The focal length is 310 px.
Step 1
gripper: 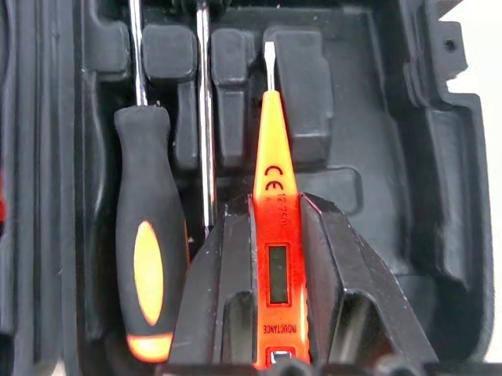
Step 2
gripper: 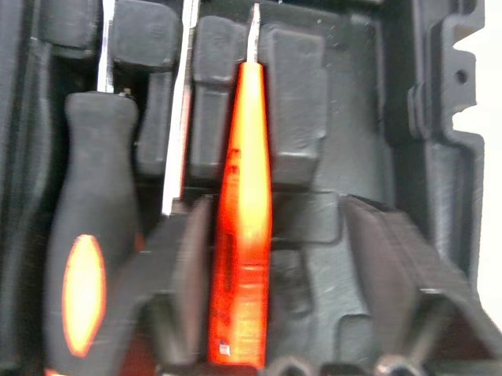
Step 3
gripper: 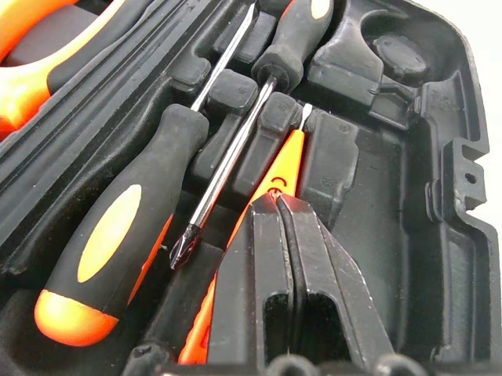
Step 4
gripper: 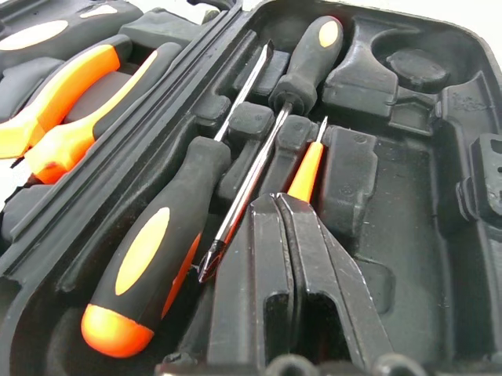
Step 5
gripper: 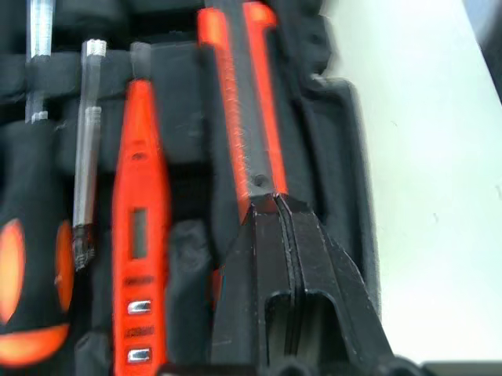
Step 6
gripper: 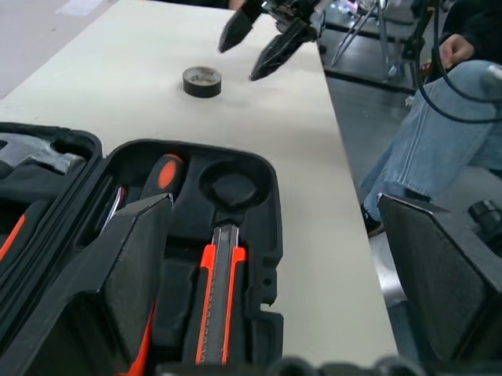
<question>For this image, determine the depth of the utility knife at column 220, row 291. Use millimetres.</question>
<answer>188</answer>
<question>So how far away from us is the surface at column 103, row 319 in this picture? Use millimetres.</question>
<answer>60</answer>
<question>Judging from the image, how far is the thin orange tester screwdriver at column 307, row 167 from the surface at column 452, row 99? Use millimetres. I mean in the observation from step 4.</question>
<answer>87</answer>
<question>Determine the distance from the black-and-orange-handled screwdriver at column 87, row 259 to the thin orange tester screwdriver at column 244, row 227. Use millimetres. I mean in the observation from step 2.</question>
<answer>41</answer>
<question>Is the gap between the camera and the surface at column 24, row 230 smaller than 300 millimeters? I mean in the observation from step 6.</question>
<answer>Yep.</answer>
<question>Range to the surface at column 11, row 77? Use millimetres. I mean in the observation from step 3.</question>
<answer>102</answer>
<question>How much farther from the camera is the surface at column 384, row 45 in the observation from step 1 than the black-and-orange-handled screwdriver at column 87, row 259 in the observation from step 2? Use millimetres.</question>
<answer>49</answer>
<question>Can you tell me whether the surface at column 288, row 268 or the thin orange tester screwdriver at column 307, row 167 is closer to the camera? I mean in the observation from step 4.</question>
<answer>surface at column 288, row 268</answer>
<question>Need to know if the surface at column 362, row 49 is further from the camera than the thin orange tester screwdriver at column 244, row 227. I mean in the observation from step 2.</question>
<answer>Yep.</answer>
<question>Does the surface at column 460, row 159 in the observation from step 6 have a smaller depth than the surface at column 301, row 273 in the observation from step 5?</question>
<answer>Nope.</answer>
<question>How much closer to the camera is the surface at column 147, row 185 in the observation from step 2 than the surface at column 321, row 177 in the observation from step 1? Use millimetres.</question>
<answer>28</answer>
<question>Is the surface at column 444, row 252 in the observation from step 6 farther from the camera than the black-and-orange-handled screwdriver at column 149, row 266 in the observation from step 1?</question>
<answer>Nope.</answer>
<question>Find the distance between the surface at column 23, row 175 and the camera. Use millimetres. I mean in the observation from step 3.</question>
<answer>86</answer>
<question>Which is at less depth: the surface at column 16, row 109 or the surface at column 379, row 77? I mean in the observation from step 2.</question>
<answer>surface at column 16, row 109</answer>
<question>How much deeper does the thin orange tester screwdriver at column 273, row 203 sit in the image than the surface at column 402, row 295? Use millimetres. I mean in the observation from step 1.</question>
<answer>36</answer>
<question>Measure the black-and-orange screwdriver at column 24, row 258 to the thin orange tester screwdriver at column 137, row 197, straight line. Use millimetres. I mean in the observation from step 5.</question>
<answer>40</answer>
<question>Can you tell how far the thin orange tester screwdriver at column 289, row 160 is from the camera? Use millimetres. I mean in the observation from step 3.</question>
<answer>114</answer>
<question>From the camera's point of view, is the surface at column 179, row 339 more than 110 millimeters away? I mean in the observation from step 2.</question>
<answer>Nope.</answer>
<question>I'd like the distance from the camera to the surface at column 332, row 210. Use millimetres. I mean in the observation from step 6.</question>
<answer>270</answer>
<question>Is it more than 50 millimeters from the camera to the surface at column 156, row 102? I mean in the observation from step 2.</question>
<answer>Yep.</answer>
